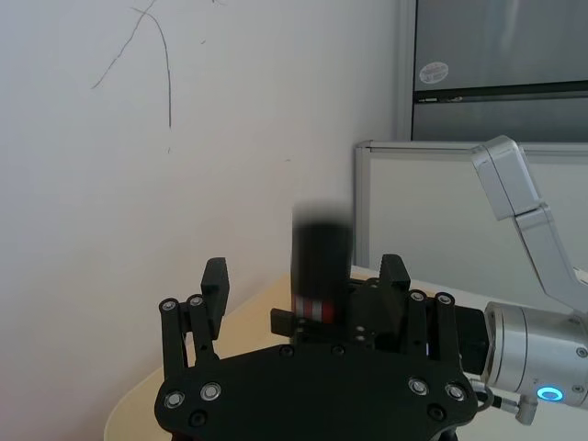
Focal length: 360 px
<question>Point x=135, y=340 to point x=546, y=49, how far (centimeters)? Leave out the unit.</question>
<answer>111.8</answer>
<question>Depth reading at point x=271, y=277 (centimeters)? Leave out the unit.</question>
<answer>57.6</answer>
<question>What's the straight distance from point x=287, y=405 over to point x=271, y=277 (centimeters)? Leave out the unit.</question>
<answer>47.6</answer>
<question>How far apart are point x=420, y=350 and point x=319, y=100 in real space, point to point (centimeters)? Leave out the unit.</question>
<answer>53.7</answer>
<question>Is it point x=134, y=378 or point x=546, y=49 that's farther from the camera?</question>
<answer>point x=546, y=49</answer>
